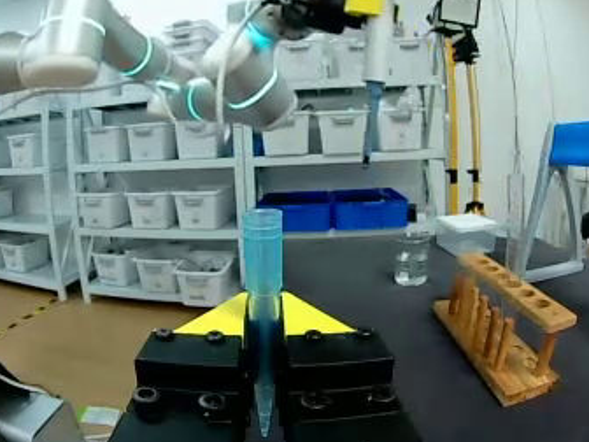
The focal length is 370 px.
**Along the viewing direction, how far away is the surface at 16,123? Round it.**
Approximately 2.5 m.

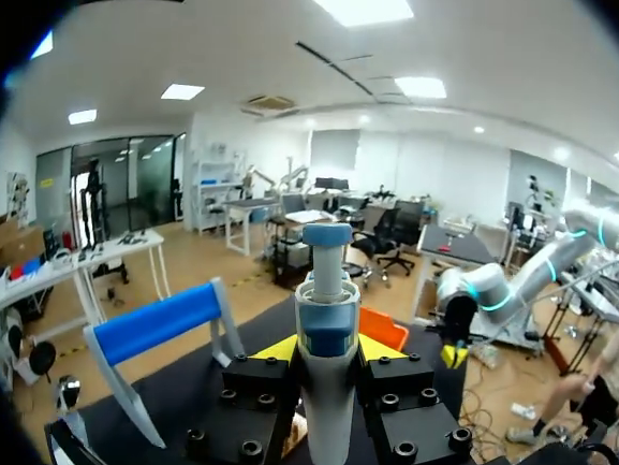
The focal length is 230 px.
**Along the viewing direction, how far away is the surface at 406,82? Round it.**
Approximately 2.3 m.

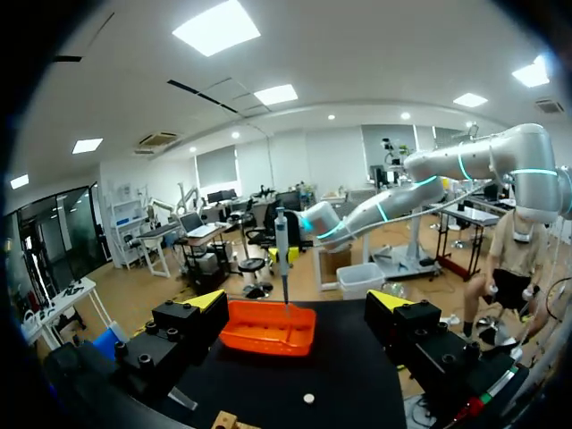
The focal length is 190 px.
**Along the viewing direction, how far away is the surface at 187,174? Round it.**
Approximately 5.4 m.

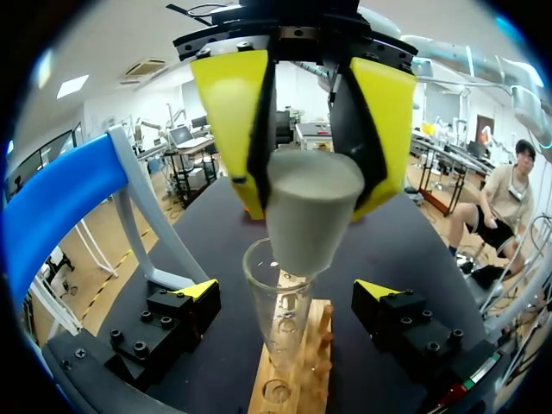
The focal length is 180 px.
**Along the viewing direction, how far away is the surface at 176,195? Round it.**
Approximately 2.4 m.

